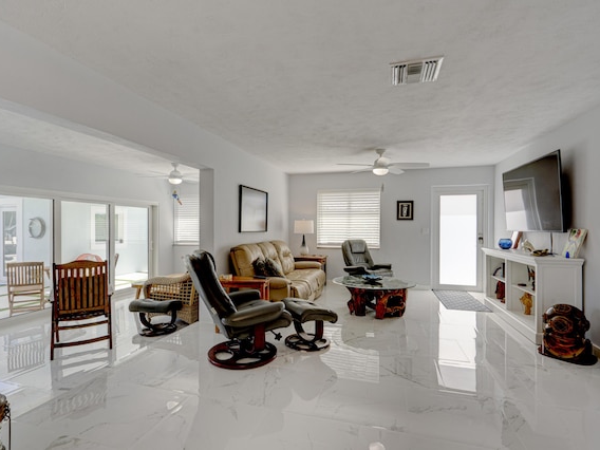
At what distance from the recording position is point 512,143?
463cm

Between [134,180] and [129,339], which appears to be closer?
[129,339]

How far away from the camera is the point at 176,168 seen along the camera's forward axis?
223 inches

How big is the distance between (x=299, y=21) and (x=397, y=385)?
2.69 metres

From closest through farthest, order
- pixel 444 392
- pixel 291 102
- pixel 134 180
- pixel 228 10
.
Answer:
pixel 228 10, pixel 444 392, pixel 291 102, pixel 134 180

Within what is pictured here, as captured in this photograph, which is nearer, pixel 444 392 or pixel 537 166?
pixel 444 392

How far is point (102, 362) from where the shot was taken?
3031 mm

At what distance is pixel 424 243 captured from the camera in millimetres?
6629

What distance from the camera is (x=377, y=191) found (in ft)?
22.6

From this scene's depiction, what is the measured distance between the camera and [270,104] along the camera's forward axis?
3117 mm

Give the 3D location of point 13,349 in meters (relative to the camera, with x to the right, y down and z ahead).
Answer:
(-3.14, 1.36, 3.40)

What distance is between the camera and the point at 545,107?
3.26m

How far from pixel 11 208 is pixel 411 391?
18.7ft

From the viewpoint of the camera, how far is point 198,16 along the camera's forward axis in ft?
5.85

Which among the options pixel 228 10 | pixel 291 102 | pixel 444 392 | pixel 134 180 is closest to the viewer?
pixel 228 10

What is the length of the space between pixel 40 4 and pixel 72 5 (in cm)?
16

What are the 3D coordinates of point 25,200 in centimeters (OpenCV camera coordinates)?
(-416, -38, 470)

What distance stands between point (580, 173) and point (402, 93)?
227 centimetres

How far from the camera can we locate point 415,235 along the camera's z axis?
6.67m

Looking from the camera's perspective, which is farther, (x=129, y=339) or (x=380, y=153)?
(x=380, y=153)

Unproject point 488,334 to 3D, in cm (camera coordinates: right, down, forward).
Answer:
(224, 130, 389)

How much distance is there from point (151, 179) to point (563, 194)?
7051 mm

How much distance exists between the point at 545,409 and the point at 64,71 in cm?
411
